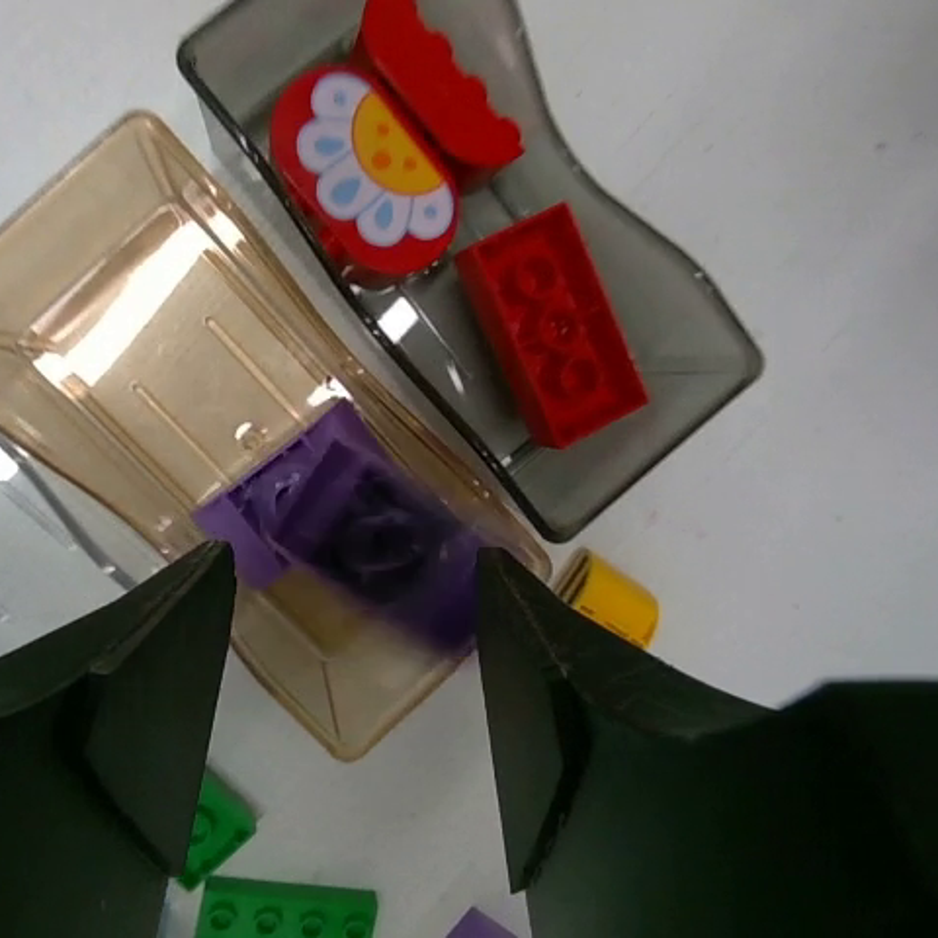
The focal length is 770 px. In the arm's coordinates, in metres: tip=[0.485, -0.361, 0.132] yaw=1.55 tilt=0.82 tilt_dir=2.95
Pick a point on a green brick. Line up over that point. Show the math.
Green brick: pixel (239, 907)
Where the gripper would land: (306, 497)
Offset right in the image ≈ -0.025 m
Offset up in the image ≈ -0.146 m
Image right, in the arm's axes = (cos(yaw), sin(yaw)) = (cos(1.55), sin(1.55)) = (0.021, 1.000)
Image up, in the arm's axes = (-sin(yaw), cos(yaw)) = (-1.000, 0.021)
Move = offset right × image right + offset up × image up = -0.025 × (0.021, 1.000) + (-0.146) × (-1.000, 0.021) = (0.145, -0.028) m
Target = tip + move = (0.485, -0.361) + (0.145, -0.028) = (0.630, -0.389) m
Length of the move = √(0.145² + (-0.028)²) = 0.148 m
Lined up to begin with (within 0.02 m)? 0.148 ≥ 0.02, so no
